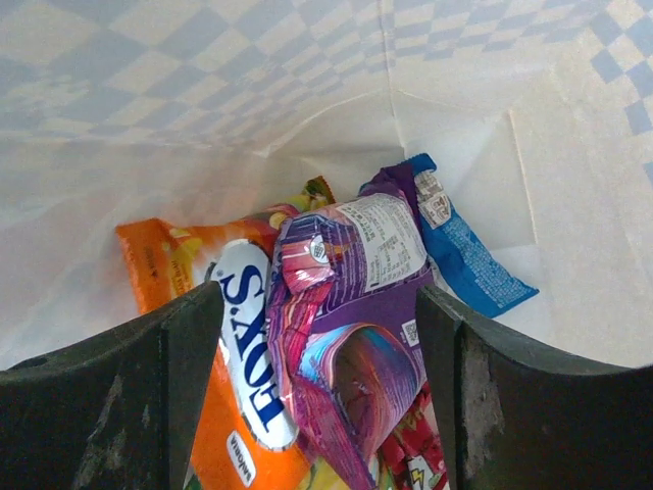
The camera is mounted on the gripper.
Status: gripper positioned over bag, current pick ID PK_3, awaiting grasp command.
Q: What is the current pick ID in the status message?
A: PK_3
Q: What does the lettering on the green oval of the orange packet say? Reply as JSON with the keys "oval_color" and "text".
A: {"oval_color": "white, not green", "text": "LOVɅS"}
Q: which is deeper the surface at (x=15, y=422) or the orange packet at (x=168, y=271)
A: It's the orange packet at (x=168, y=271).
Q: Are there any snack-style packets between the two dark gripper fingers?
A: Yes, there are.
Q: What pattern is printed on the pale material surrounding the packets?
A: It has a checkered pattern of grey-blue and white diamonds.
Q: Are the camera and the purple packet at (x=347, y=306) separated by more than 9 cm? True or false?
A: true
